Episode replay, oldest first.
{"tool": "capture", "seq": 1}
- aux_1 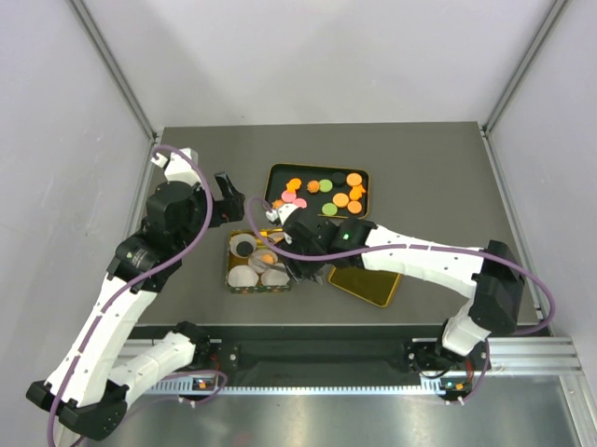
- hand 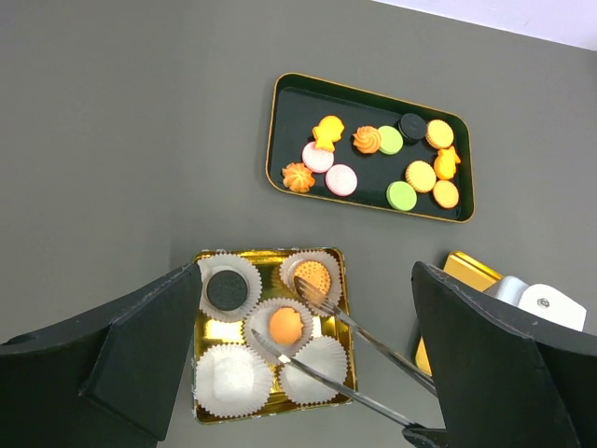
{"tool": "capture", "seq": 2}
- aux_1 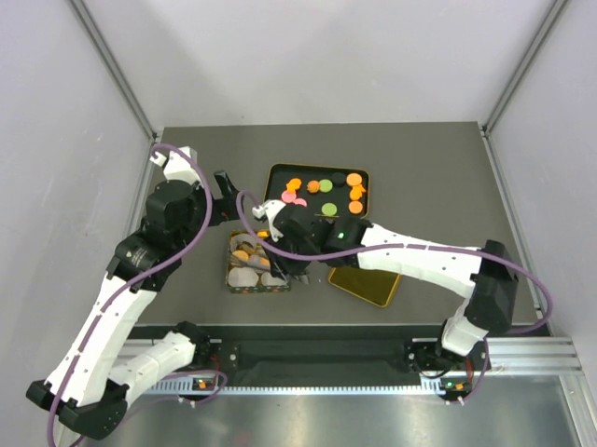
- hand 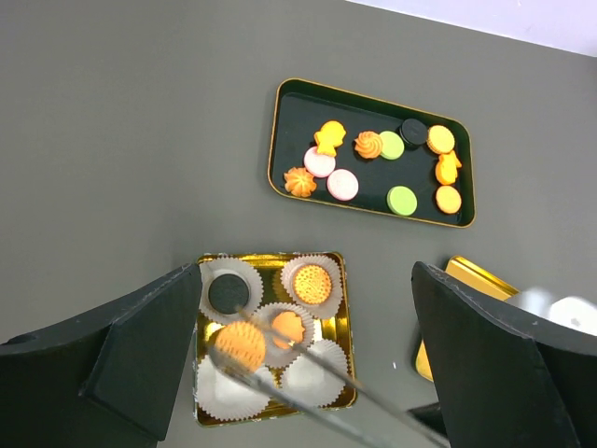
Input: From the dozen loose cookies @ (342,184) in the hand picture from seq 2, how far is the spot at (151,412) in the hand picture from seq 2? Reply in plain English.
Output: The spot at (151,412) in the hand picture from seq 2 lies at a distance from the dozen loose cookies @ (342,184) in the hand picture from seq 2 of about 0.424 m.
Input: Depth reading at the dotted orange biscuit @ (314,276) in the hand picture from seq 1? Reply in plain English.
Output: Along the camera's viewing axis, the dotted orange biscuit @ (314,276) in the hand picture from seq 1 is 0.442 m out.
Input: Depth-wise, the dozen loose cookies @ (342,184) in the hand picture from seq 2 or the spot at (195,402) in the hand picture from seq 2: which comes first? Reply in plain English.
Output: Of the dozen loose cookies @ (342,184) in the hand picture from seq 2 and the spot at (195,402) in the hand picture from seq 2, the one in front from the camera's view is the spot at (195,402) in the hand picture from seq 2.
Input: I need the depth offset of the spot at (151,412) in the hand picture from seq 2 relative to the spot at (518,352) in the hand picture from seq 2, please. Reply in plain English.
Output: Along the optical axis, the spot at (151,412) in the hand picture from seq 2 is offset behind the spot at (518,352) in the hand picture from seq 2 by 0.030 m.
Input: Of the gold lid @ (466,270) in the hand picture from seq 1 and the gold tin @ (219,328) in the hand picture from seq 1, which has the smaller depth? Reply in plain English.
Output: Out of the gold lid @ (466,270) in the hand picture from seq 1 and the gold tin @ (219,328) in the hand picture from seq 1, closest to the camera is the gold tin.
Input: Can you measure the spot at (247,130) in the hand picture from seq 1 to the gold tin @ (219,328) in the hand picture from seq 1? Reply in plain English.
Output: The estimated distance from the gold tin @ (219,328) in the hand picture from seq 1 to the spot at (247,130) in the hand picture from seq 1 is 0.257 m.
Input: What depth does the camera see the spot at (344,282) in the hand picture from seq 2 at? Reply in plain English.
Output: Relative to the camera, the spot at (344,282) in the hand picture from seq 2 sits at a depth of 0.429 m.
